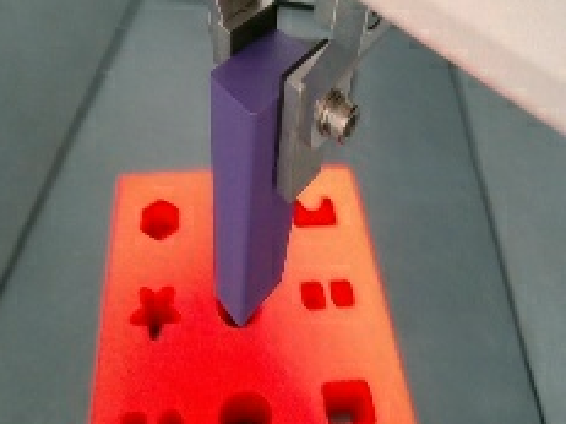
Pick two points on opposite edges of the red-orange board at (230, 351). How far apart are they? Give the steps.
True span ~ 22.6 cm
Endpoints: (98, 356), (394, 347)
Span in the image = sqrt((394 - 98)**2 + (356 - 347)**2) = 296 px
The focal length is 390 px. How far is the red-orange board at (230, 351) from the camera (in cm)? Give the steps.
Distance = focal length * true span / span in the image = 390 * 22.6 / 296 = 29.8 cm
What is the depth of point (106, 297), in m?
0.307
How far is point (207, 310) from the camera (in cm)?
30.6
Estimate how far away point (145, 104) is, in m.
0.498
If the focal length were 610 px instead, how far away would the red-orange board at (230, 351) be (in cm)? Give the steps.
Distance = focal length * true span / span in the image = 610 * 22.6 / 296 = 46.6 cm
